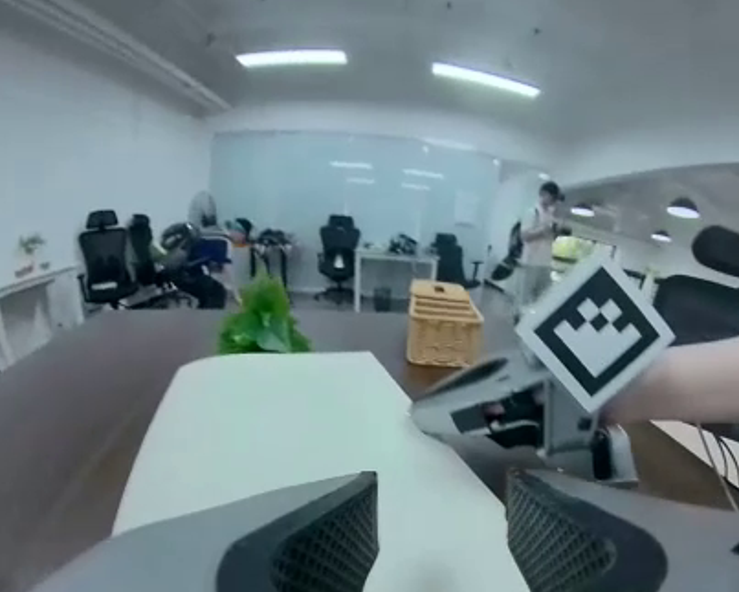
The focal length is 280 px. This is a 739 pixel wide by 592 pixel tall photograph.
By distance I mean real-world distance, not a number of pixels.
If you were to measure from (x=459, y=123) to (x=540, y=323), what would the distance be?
468.9 cm

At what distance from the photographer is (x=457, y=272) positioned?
390.1cm

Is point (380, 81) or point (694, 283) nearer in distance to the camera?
point (694, 283)

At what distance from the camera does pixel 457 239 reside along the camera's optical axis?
4.142m

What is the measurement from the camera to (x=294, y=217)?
4199 millimetres

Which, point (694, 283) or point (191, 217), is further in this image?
point (191, 217)

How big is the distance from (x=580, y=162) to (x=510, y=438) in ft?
16.193

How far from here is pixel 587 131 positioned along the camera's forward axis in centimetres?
316.8

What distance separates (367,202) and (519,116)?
9.231ft

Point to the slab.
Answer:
(279, 437)

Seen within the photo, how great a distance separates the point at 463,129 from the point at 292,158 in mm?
2541

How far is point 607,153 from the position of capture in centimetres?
275.8

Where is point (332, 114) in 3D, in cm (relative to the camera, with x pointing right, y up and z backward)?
(-62.6, 266.2, -389.9)

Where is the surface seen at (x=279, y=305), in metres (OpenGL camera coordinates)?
(-0.144, -0.013, -0.454)

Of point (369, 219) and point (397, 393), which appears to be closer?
point (397, 393)

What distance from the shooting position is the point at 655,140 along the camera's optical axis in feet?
6.335

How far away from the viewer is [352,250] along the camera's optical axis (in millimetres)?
3751

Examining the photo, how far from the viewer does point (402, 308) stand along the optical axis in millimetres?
3706
